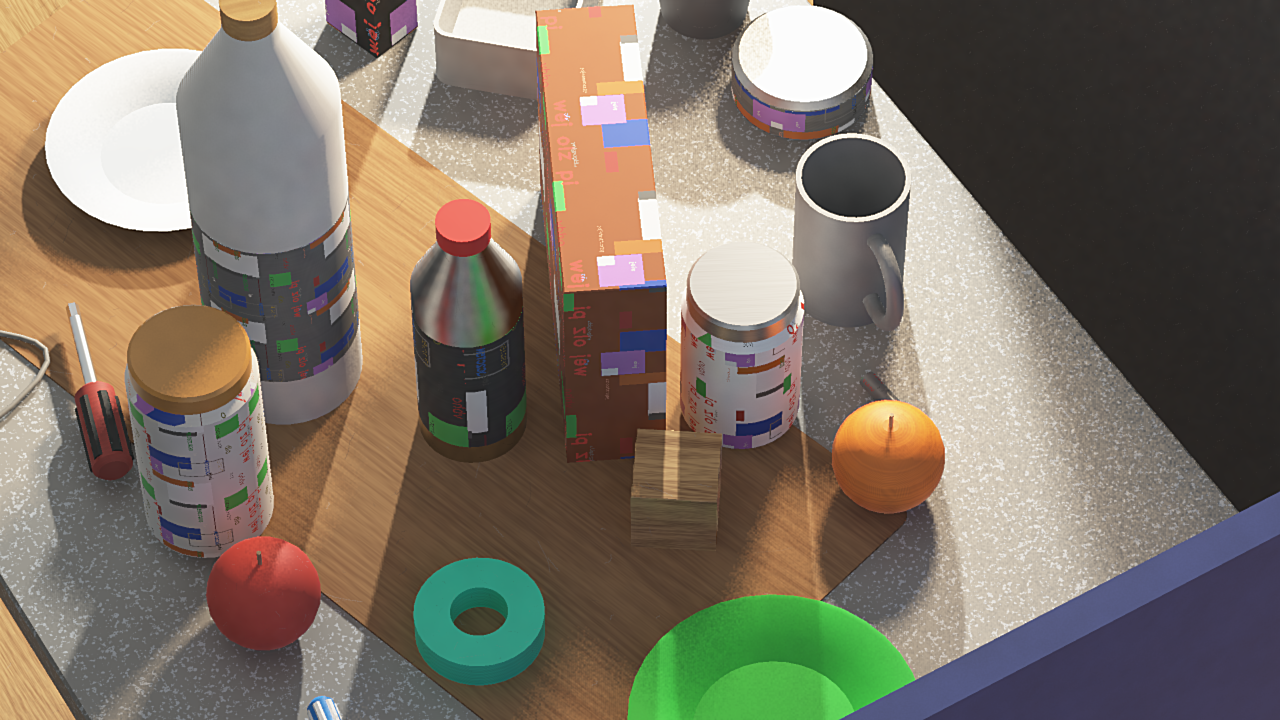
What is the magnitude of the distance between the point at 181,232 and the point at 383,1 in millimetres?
190

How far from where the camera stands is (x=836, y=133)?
2583 millimetres

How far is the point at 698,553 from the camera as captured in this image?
239.7 centimetres

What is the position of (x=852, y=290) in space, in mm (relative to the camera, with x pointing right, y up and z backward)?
(122, 40, -2470)

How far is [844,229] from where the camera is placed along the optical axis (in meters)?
2.427

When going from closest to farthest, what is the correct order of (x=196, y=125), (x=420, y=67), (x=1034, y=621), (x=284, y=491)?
(x=1034, y=621) < (x=196, y=125) < (x=284, y=491) < (x=420, y=67)

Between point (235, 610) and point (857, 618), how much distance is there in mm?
339

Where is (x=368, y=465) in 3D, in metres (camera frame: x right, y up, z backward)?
(-0.154, -0.060, -2.435)

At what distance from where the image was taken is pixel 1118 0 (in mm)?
2619

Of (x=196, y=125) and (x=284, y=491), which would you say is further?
(x=284, y=491)

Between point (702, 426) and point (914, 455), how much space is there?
13.0 centimetres

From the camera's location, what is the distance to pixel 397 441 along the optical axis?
2445 millimetres

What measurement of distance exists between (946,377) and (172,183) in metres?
0.477

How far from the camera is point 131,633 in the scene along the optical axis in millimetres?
2367

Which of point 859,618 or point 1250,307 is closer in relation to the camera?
point 859,618

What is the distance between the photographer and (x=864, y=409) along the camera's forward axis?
7.852 feet

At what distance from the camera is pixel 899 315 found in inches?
95.96
